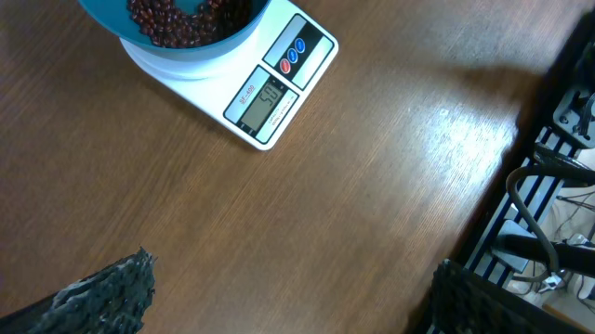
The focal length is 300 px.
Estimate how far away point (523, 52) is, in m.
0.39
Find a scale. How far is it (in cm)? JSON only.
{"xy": [248, 86], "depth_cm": 31.8}
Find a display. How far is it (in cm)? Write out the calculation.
Pixel: (267, 98)
Edge pixels: (247, 126), (275, 87)
Size in the image = √((275 − 247)² + (126 − 87)²) = 48 px
True size ≈ 5.1 cm
Distance = focal length × true size / size in the image = 300 × 5.1 / 48 = 31.9 cm
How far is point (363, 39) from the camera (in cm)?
36.2
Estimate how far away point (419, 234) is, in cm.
36.1
